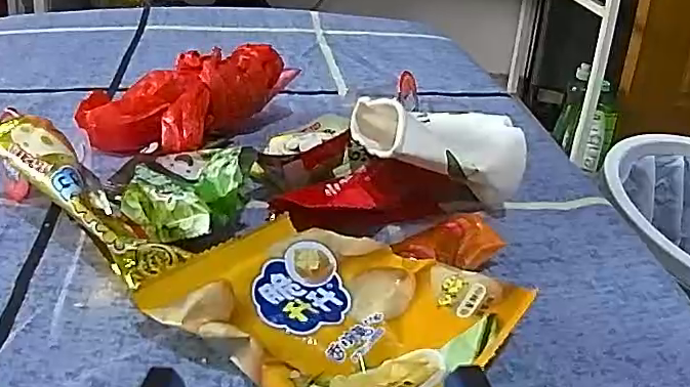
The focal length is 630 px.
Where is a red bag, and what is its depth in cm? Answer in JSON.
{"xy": [197, 98], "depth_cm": 34.1}
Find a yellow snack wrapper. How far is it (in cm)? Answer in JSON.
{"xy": [351, 334], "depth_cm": 22.6}
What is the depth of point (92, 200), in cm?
25.1
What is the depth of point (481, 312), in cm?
21.9
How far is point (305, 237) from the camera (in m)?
0.26
